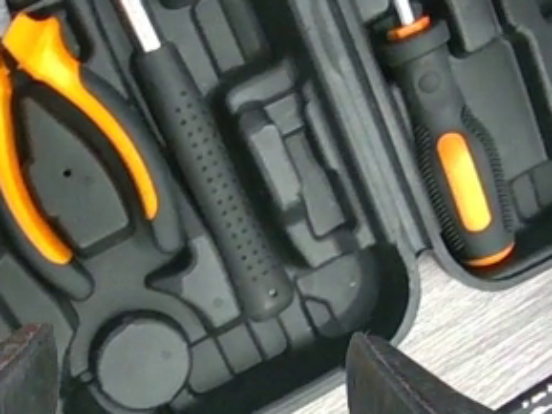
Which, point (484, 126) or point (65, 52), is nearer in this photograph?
point (65, 52)

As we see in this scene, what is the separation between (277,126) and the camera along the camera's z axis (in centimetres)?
27.2

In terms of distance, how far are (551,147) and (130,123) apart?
0.565 ft

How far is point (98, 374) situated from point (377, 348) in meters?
0.157

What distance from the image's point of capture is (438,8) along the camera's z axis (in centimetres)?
28.5

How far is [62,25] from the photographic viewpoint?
24.1cm

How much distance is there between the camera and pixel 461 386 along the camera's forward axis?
1.112 feet

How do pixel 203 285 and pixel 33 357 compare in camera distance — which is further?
pixel 203 285

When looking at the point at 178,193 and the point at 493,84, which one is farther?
the point at 493,84

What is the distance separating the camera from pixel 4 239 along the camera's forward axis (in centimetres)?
24.5

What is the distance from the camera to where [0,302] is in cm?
24.8

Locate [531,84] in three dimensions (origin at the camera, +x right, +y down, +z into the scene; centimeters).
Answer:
(10.0, -4.8, 30.8)

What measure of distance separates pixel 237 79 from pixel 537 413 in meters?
0.215

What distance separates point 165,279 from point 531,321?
0.176 meters

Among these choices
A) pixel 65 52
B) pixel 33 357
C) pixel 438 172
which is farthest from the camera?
pixel 438 172

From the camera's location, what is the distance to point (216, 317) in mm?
275

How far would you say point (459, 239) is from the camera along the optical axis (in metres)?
0.297

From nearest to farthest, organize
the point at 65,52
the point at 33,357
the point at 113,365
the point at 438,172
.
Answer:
1. the point at 33,357
2. the point at 65,52
3. the point at 113,365
4. the point at 438,172

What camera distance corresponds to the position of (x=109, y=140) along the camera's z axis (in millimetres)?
251

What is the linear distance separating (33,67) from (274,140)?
0.086 m

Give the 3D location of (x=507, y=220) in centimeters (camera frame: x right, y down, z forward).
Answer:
(8.9, 0.6, 29.9)

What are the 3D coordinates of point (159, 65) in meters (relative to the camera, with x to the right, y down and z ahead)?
(-0.039, -0.047, 0.251)

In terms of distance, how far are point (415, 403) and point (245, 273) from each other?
0.177 meters
